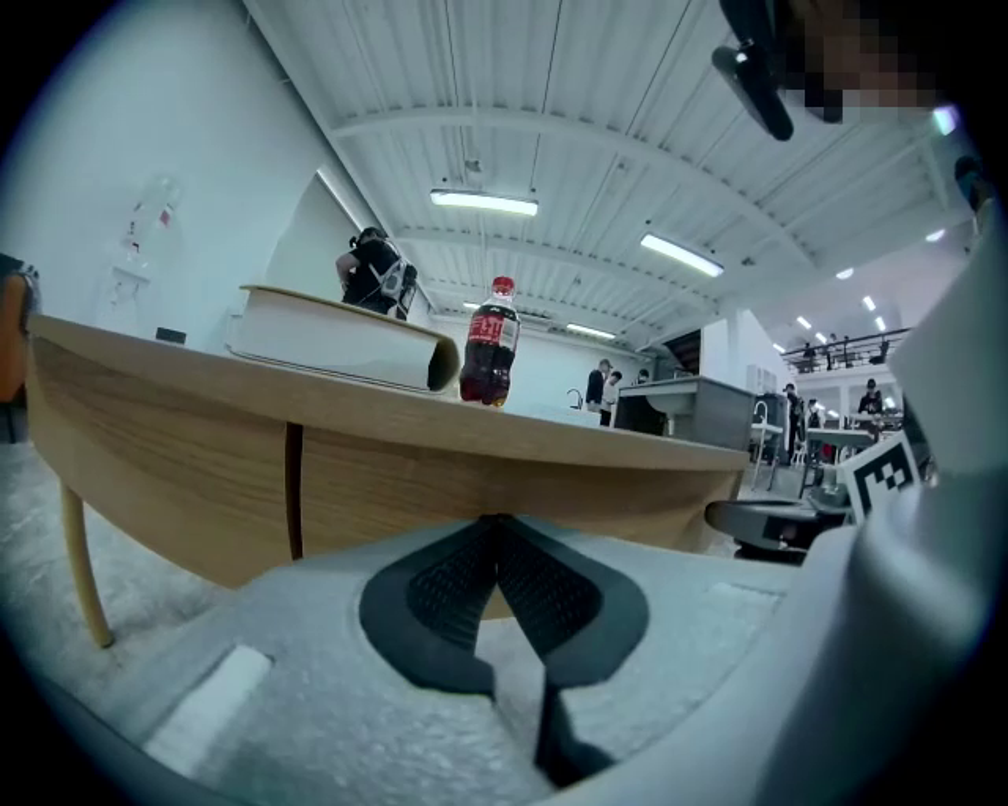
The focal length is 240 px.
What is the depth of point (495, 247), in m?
3.169
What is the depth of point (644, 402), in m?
1.610
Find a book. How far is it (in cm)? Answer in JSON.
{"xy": [340, 339], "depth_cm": 12.4}
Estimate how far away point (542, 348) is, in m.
5.717
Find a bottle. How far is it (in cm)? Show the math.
Pixel: (489, 345)
Opposite edges: (468, 336), (516, 344)
Size in the image = √((516 − 468)² + (344 − 336)²) = 49 px
Physical size ≈ 5.3 cm
Distance from the camera = focal length × physical size / size in the image = 240 × 5.3 / 49 = 26.0 cm
